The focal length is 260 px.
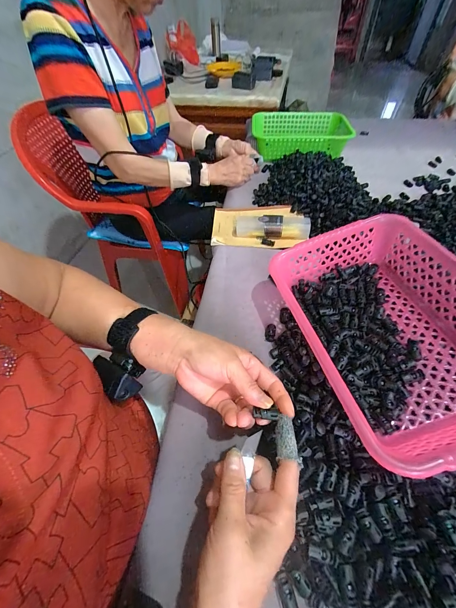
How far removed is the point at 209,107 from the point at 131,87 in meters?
1.078

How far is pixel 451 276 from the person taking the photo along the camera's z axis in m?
0.330

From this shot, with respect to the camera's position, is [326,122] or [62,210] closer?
[326,122]

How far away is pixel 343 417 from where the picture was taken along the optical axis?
12.22 inches

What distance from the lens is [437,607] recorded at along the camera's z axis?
21.3cm

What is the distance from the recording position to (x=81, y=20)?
1.642 ft

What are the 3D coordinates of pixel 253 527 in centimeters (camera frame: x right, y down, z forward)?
(2.1, 18.0, 20.8)

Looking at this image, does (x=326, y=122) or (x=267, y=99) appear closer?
(x=326, y=122)

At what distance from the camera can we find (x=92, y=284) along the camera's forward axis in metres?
0.329

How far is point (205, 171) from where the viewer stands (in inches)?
26.65

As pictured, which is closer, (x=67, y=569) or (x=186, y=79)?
(x=67, y=569)

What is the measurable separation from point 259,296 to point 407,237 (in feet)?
0.776

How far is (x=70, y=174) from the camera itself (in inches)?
31.88

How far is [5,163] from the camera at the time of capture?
939 mm

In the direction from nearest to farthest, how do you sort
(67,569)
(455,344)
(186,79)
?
(67,569) → (455,344) → (186,79)

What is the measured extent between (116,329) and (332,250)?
0.339m

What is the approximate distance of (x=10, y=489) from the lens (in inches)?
6.20

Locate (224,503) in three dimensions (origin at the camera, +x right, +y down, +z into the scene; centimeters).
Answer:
(-0.3, 16.1, 20.8)

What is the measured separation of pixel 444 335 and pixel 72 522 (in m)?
0.448

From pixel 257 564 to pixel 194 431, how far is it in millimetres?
148

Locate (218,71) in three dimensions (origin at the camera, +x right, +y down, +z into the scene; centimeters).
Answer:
(-6.0, -150.3, 166.4)

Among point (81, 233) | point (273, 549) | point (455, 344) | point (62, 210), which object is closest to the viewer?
point (273, 549)

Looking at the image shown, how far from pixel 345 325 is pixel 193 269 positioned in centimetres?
100.2
